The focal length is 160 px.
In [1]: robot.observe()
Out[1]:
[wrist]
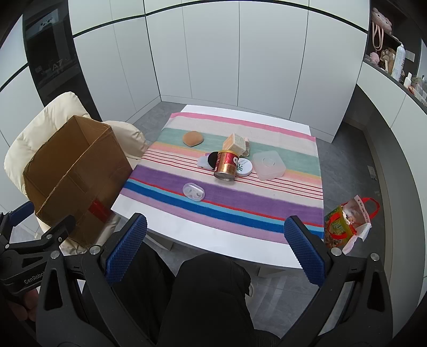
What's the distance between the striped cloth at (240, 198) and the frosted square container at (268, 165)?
12cm.
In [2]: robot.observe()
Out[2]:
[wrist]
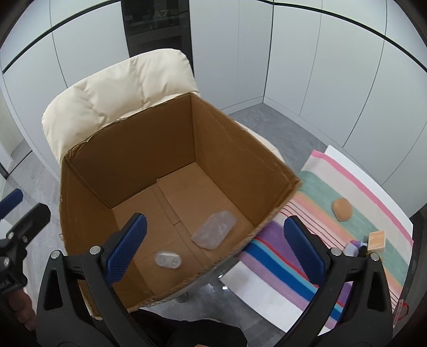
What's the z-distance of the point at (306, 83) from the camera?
102cm.
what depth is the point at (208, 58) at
91cm.
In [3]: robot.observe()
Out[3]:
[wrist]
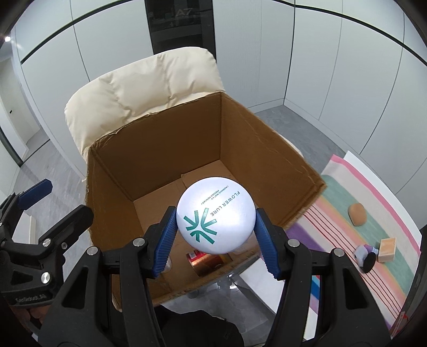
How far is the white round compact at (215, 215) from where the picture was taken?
11cm.
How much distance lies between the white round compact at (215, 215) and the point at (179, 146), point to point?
29cm.
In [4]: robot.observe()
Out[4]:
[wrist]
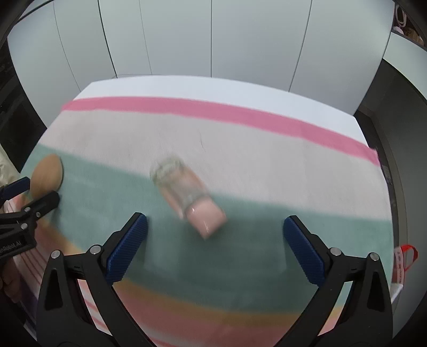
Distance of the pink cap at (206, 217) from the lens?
9cm.
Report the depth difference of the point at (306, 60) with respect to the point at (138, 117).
42cm.
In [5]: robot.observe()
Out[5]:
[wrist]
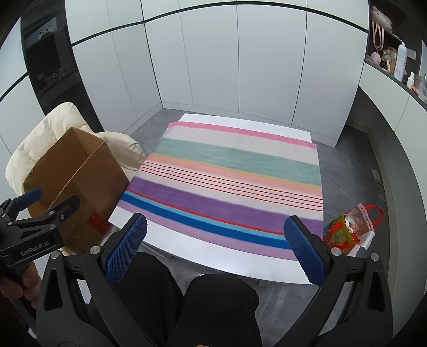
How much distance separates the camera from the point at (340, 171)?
96cm.
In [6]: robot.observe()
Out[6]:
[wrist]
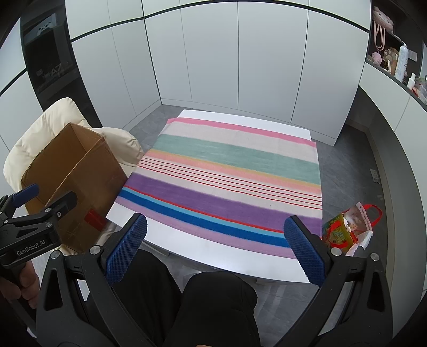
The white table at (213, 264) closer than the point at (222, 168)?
Yes.
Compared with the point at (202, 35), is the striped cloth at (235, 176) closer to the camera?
Yes.
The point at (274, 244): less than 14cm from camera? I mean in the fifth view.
No.
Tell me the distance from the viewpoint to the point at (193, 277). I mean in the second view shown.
12cm.
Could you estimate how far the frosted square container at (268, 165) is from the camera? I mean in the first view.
42cm.
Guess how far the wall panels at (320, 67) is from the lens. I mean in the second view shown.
83cm.
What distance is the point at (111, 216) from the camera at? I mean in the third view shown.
23cm.
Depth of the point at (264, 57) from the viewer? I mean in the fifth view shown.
92cm.
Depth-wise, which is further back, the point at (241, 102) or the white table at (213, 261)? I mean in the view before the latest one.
The point at (241, 102).
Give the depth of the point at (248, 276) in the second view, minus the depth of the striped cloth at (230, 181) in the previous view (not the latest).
-19cm.
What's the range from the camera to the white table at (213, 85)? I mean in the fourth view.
21cm.
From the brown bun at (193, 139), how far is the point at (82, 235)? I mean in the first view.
46cm.
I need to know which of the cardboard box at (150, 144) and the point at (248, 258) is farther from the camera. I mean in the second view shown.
The cardboard box at (150, 144).
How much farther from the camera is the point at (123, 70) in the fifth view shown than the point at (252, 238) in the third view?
76cm.
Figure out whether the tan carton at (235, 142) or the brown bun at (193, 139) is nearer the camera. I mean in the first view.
The tan carton.
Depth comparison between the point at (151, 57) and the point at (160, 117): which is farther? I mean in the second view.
The point at (151, 57).
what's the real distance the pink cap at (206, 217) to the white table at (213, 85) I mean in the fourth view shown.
18cm.
